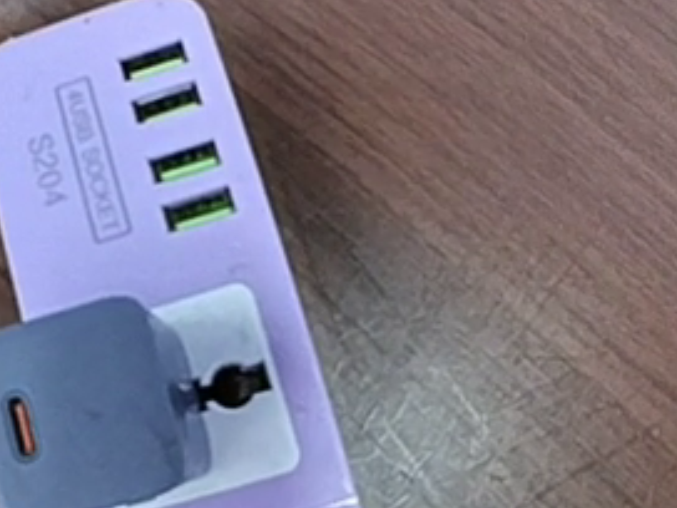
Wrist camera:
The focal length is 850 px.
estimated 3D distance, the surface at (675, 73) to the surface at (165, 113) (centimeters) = 12.2
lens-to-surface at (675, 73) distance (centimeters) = 19.3
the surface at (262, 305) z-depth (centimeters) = 14.6
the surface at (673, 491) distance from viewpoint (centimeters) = 17.1
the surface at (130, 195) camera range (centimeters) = 14.9
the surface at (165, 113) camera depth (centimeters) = 15.5
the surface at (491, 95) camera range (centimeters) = 18.9
